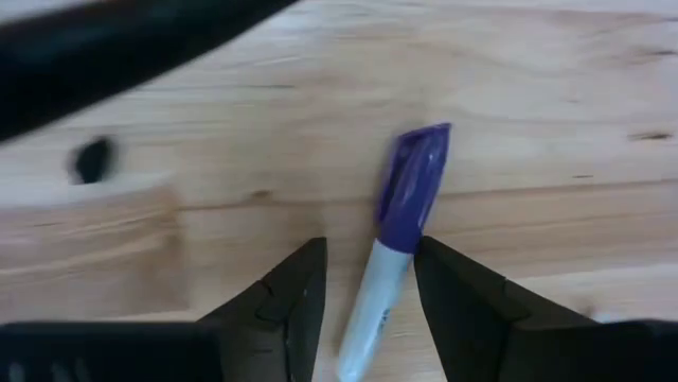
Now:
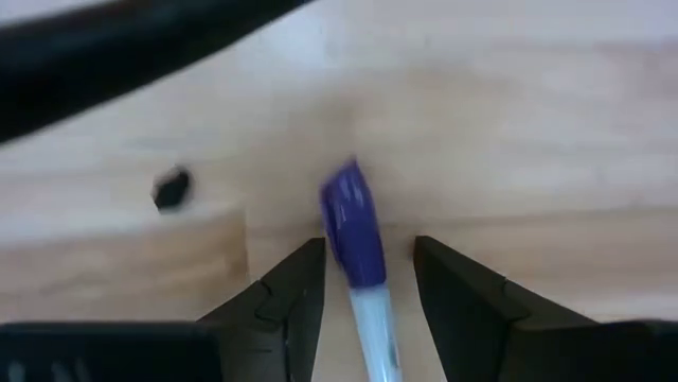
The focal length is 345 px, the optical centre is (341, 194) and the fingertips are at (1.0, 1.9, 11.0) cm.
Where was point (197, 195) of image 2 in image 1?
[119, 167]
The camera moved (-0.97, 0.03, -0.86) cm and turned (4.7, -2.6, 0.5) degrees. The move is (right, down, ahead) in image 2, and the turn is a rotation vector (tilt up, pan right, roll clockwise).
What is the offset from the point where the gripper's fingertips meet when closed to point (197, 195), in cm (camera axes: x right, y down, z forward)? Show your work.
Same point in image 1: (119, 167)
Lens distortion: small
With the camera's turn undone = (119, 167) rotated by (-4.7, 2.6, -0.5) degrees = (141, 198)
Disparity in x = 141 − 197 = -56 px
Pixels from centre = 141 − 341 = -200 px
Depth = (focal length × move right − pixels from centre × move ahead) / disparity = (345 × (-0.97) − (-200) × (-0.86)) / (-56) = (-334.65 − 172) / (-56) = -506.65 / (-56) = 9.0 cm
Right of the camera = (x − centre x) × depth / focal length = (197 − 341) × 9.0 / 345 = -3.8 cm
Down from the camera = (y − centre y) × depth / focal length = (195 − 194) × 9.0 / 345 = 0.0 cm
Offset = (right, down, depth) − fingertips = (-3.8, 0.0, 9.0) − (1.0, 1.9, 11.0) = (-4.8, -1.9, -2.0) cm
Would the fingertips close on that exact spot? no
